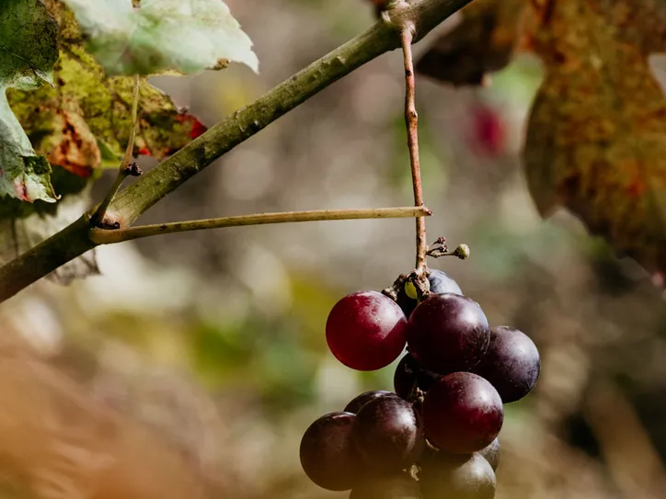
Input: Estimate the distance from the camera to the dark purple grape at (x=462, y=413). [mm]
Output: Somewhere near 234 millimetres.
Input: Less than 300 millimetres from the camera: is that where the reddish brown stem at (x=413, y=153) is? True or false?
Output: True.
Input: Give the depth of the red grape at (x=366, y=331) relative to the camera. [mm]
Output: About 243 millimetres from the camera.
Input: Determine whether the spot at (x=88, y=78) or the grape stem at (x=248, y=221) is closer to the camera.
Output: The grape stem at (x=248, y=221) is closer.
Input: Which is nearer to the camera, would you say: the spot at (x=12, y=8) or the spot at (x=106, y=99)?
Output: The spot at (x=12, y=8), I think.
